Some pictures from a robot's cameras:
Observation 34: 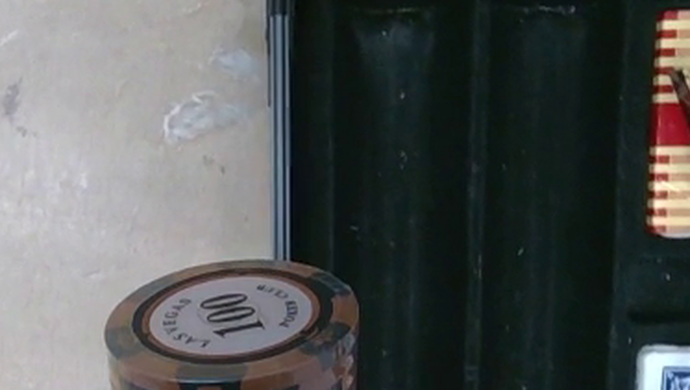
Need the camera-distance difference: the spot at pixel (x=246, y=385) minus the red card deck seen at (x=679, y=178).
-145 mm
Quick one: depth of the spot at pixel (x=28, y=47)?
262 mm
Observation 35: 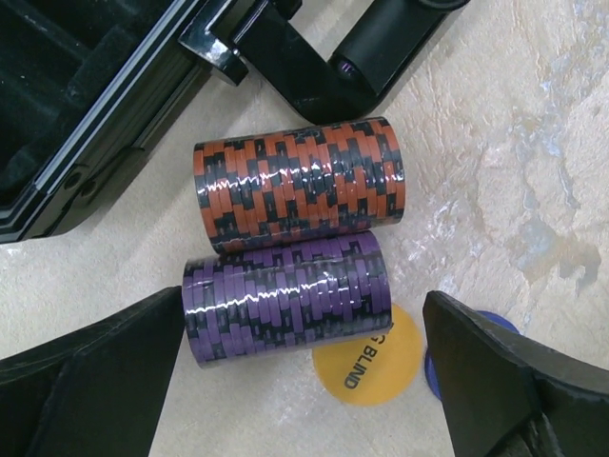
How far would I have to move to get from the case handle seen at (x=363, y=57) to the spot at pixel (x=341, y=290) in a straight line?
82 mm
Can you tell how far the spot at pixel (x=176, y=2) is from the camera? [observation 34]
265 mm
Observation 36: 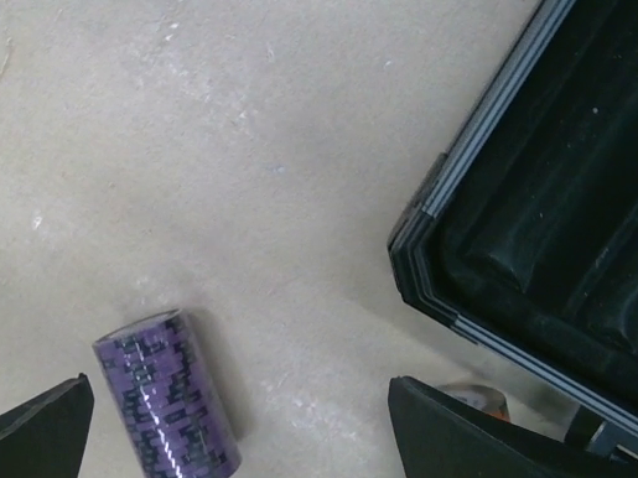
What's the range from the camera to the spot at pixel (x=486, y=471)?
92 mm
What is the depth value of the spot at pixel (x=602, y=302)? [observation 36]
205 mm
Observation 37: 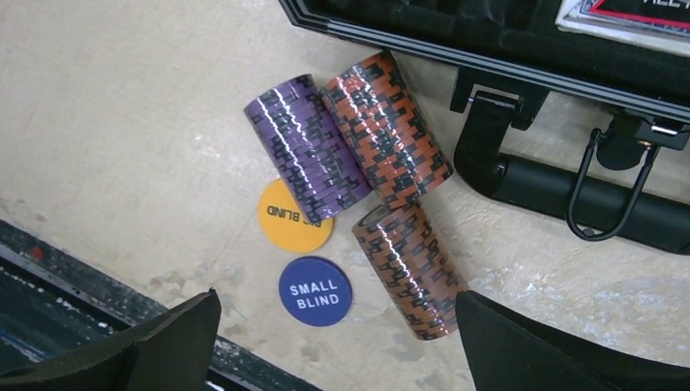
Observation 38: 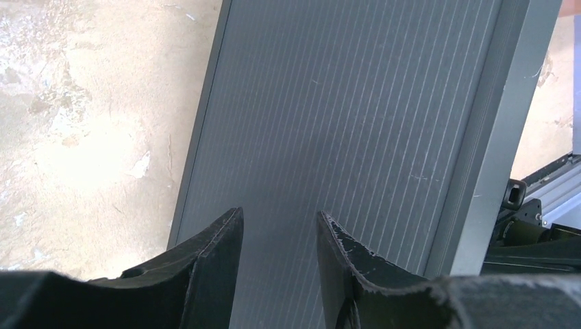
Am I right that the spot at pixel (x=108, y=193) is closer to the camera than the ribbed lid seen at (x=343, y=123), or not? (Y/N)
N
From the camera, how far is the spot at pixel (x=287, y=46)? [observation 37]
228 mm
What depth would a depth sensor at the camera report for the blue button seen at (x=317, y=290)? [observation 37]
263 mm
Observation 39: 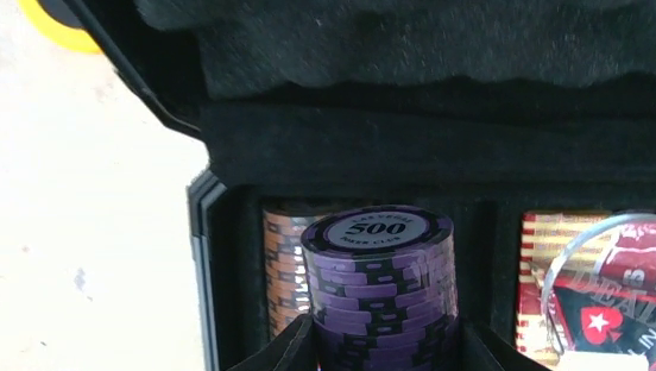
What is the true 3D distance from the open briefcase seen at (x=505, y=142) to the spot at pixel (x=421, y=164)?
25 mm
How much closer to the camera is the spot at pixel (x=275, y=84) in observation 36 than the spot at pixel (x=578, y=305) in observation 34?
43 mm
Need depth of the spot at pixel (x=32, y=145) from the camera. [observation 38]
262 mm
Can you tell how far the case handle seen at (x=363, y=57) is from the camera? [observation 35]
145 mm
